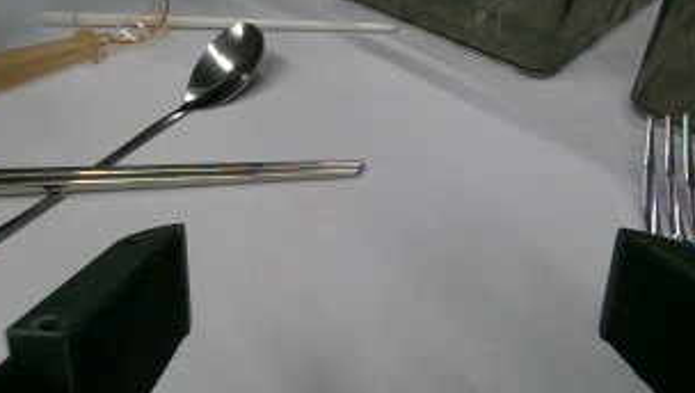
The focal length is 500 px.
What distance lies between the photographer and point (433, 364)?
14.0cm

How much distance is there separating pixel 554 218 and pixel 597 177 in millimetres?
25

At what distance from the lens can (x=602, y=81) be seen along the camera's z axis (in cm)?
20.9

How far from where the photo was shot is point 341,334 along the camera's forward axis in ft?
0.493

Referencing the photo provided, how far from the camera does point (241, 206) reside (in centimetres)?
19.4

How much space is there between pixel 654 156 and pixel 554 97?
0.047m

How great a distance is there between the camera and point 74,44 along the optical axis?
29.3 centimetres

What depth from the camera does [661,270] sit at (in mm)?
71

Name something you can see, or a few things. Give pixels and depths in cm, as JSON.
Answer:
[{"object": "metal spoon", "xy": [227, 58], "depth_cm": 24.0}, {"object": "amber-handled plastic spoon", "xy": [33, 60], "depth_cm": 28.6}]

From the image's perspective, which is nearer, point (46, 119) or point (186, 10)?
point (46, 119)

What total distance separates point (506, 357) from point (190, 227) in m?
0.122

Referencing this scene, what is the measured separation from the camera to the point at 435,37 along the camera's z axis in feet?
0.826

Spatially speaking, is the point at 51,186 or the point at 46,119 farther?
the point at 46,119

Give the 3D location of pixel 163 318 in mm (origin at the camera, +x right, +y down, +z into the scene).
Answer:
(-30, 20, 80)

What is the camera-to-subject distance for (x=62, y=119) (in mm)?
256

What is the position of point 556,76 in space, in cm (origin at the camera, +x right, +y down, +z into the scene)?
(9.0, -5.2, 21.6)

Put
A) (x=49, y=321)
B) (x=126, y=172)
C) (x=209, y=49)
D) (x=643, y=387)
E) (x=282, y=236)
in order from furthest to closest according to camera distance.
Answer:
(x=209, y=49)
(x=126, y=172)
(x=282, y=236)
(x=643, y=387)
(x=49, y=321)

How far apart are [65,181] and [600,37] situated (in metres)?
0.248
